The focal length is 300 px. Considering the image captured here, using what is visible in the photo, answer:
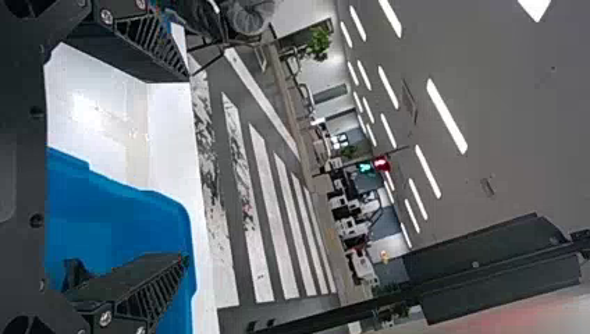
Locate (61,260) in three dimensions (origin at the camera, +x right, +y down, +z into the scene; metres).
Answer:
(-0.246, 0.099, 0.310)

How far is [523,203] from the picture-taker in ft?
10.830

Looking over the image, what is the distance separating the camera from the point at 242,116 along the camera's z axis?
12.624 ft

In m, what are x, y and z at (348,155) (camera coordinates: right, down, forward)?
(1.416, -0.304, 8.784)

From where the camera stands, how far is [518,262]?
1331 mm

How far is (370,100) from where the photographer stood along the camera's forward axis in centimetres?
819.5

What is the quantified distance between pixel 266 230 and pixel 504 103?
2.765 metres

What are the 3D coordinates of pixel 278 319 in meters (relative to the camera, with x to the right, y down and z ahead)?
(-0.193, 1.430, 2.795)

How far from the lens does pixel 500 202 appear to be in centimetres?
380.8

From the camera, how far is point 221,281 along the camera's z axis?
206.8 cm

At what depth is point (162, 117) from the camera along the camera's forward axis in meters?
0.592

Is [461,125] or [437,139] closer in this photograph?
[461,125]

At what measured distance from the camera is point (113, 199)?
1.107ft

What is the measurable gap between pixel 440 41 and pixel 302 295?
3.691 meters

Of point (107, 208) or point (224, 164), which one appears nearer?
point (107, 208)

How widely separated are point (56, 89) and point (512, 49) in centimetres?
326.9

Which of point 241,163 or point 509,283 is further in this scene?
point 241,163

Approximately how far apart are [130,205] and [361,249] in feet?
32.483

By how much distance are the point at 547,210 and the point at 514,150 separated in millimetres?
656

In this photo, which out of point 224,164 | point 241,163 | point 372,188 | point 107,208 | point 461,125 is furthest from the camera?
point 372,188

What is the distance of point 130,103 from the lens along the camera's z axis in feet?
1.673

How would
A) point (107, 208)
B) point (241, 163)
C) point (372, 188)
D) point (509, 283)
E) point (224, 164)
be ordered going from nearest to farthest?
point (107, 208) < point (509, 283) < point (224, 164) < point (241, 163) < point (372, 188)

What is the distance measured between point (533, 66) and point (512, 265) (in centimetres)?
195.7
